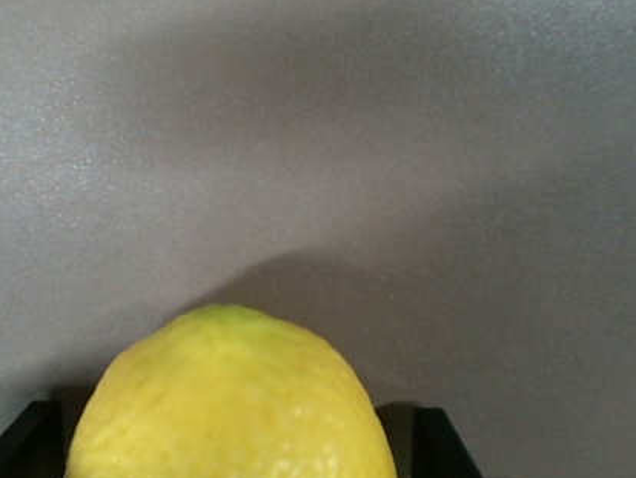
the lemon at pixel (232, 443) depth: 0.099 metres
